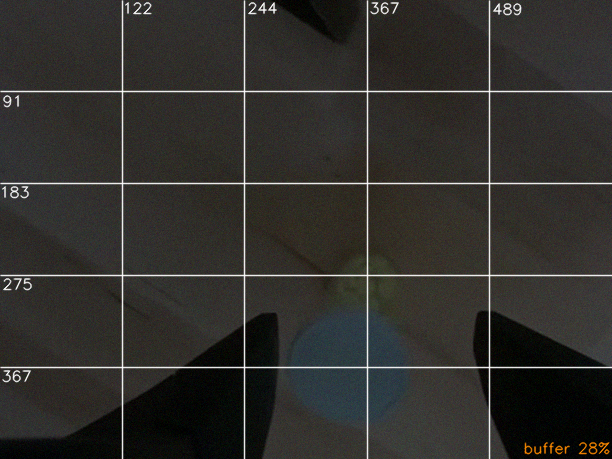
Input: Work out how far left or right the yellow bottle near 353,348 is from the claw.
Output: left by 0.8 cm
